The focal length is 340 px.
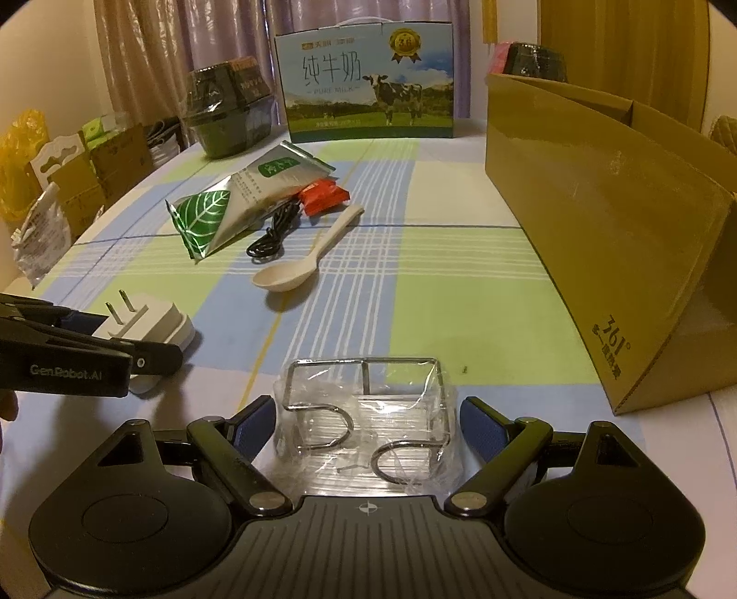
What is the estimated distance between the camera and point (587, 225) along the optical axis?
167 millimetres

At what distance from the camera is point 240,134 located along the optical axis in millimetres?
508

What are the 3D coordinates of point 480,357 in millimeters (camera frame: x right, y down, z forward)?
(65, 23, 190)

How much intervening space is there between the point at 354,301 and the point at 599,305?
0.158 m

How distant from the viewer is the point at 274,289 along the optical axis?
0.233 meters

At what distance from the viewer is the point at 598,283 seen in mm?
163

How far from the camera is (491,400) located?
168mm

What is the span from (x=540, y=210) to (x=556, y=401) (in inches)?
6.06

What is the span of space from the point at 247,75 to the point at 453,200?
45.3 centimetres

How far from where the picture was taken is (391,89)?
0.447 metres

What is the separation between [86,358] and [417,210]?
11.63 inches

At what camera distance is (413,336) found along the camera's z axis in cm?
20.6

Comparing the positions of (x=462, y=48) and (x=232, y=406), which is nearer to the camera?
(x=232, y=406)

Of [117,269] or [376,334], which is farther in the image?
[117,269]

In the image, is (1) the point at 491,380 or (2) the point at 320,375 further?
(1) the point at 491,380

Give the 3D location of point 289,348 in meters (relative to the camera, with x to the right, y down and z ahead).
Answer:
(-0.047, 0.018, 0.207)

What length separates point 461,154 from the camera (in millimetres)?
437
